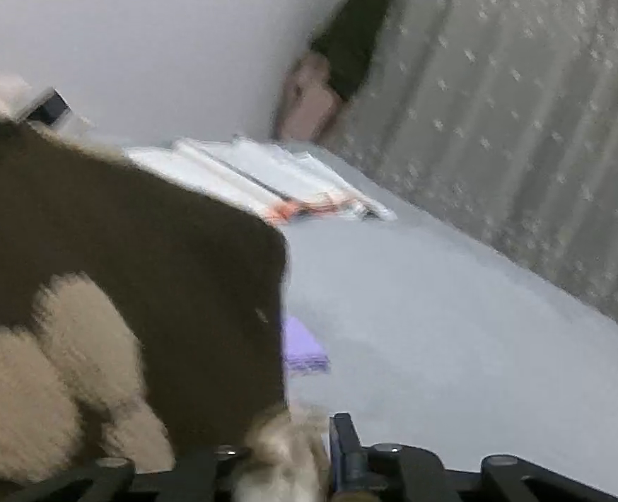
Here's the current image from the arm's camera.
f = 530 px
Question: How much more depth does pixel 590,314 have than pixel 598,341 (cm)? Round it.
Answer: Roughly 18 centimeters.

Question: how far is it pixel 397,346 to pixel 389,17
(in cm) Round it.
Answer: Roughly 224 centimeters.

Question: Pixel 566,312 — depth (cm)? Round it.
Answer: Roughly 105 centimeters.

Question: camera to pixel 507,354 distance pls
(in cm) Round it.
Answer: Roughly 67 centimeters.

Question: How far is pixel 397,346 from where the picture was taken (cm)? Round it.
Answer: Roughly 56 centimeters.

Question: depth of pixel 380,314
(in cm) Round it.
Answer: Roughly 63 centimeters.

